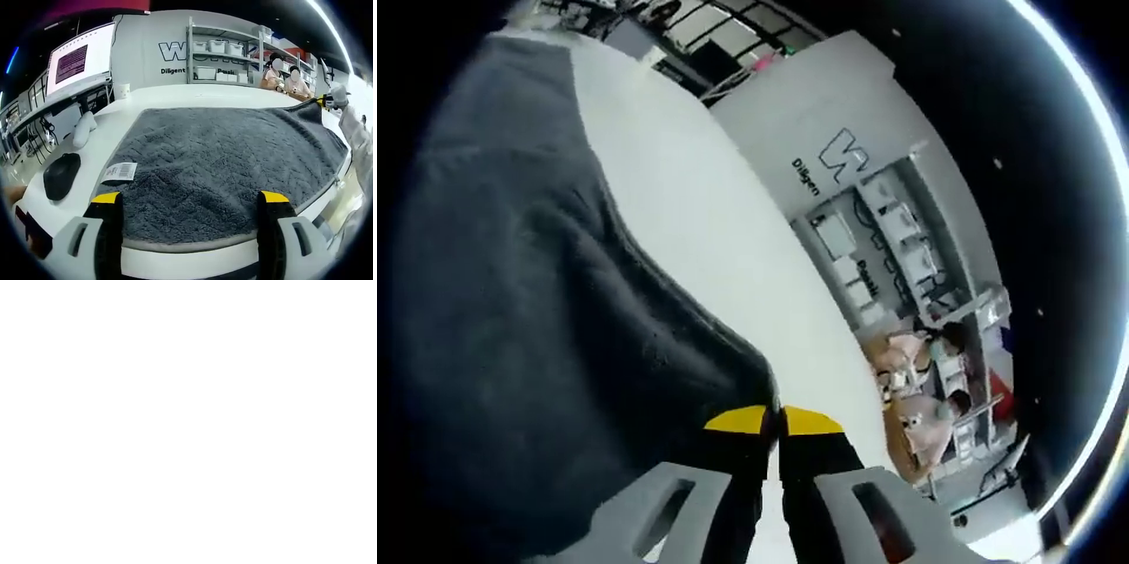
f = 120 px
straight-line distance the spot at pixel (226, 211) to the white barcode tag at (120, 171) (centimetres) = 13.1
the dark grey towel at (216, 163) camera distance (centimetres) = 15.5
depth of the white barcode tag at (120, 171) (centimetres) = 13.7
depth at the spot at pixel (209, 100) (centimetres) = 46.3
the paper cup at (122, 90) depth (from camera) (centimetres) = 59.9
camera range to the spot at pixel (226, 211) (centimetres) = 9.7
